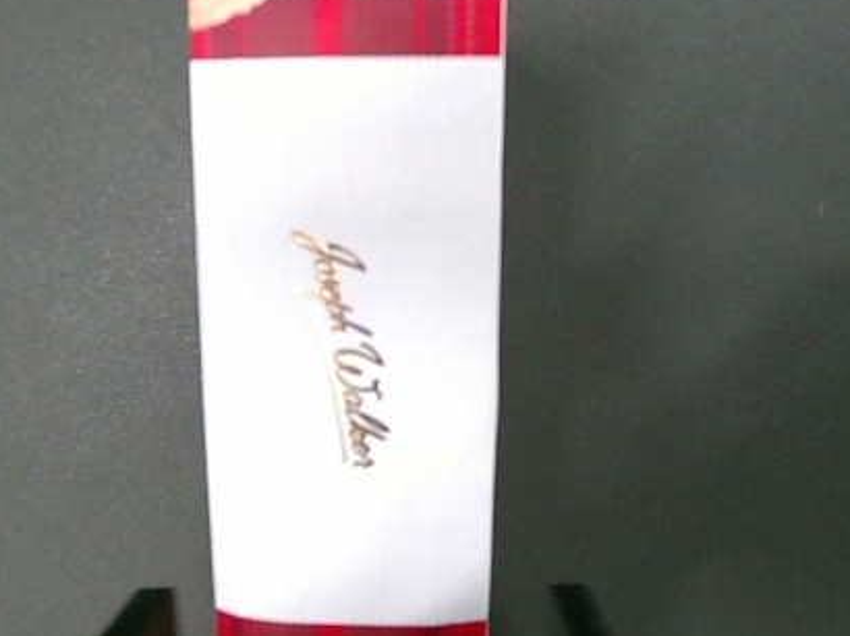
**you need to point at the red cookie box at (347,355) - up or down in your camera picture?**
The answer is up.

